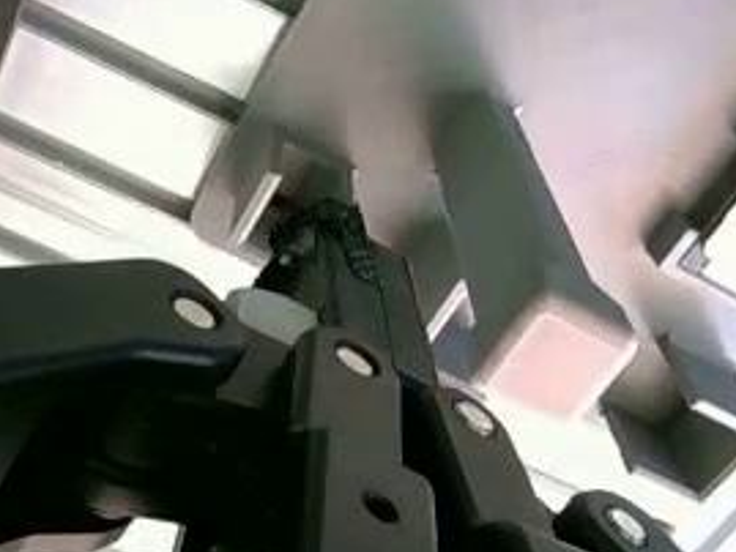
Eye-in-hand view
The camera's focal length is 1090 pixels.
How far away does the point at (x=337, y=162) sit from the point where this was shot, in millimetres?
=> Roughly 362 millimetres from the viewpoint.
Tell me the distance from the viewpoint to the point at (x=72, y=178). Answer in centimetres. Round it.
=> The depth is 37 centimetres.
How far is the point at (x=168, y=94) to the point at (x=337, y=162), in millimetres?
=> Just about 60 millimetres.
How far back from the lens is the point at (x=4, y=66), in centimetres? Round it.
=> Its depth is about 35 centimetres.
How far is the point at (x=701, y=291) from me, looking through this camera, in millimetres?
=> The camera is 393 millimetres from the point at (x=701, y=291).
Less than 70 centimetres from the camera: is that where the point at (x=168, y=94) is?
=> Yep
